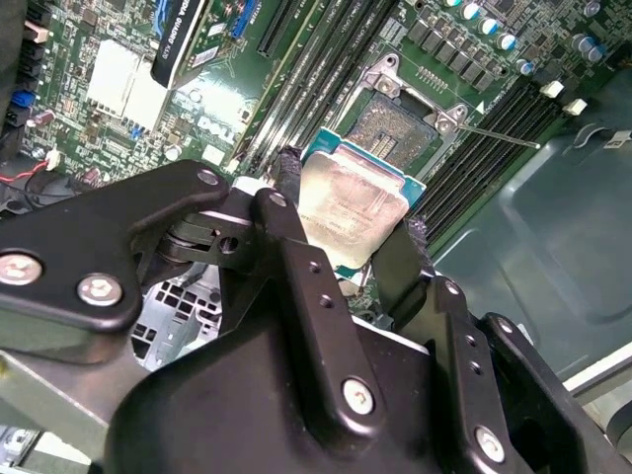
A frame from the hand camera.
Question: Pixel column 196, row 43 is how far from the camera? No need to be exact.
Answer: approx. 17 cm

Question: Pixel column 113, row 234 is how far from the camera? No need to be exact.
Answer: approx. 7 cm

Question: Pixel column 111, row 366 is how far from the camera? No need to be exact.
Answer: approx. 6 cm

